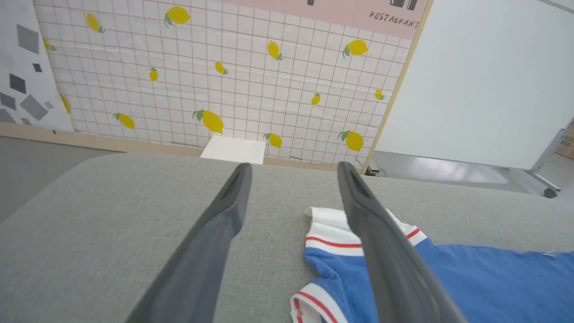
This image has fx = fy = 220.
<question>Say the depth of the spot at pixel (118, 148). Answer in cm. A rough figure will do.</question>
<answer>94 centimeters</answer>
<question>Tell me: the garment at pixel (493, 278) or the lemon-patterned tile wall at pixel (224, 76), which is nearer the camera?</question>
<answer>the garment</answer>
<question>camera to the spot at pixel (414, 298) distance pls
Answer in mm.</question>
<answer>52 millimeters</answer>
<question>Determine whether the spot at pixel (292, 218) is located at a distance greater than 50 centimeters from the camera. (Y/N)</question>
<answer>N</answer>
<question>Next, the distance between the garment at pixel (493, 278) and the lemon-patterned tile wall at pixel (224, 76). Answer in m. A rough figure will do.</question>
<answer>0.83 meters</answer>
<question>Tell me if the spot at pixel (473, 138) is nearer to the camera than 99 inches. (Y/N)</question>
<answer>Y</answer>
